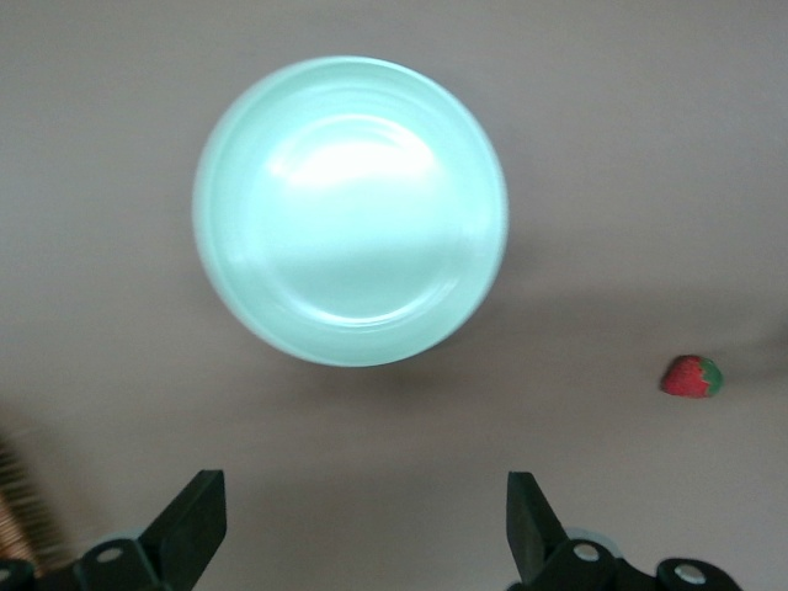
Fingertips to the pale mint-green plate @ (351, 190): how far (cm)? The gap is 21.2 centimeters.
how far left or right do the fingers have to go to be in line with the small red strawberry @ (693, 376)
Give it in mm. Close to 227 millimeters right.
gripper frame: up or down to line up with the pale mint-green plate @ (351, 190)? The gripper should go up.
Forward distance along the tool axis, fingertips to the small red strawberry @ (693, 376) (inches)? 7.2 inches in the pointing direction.
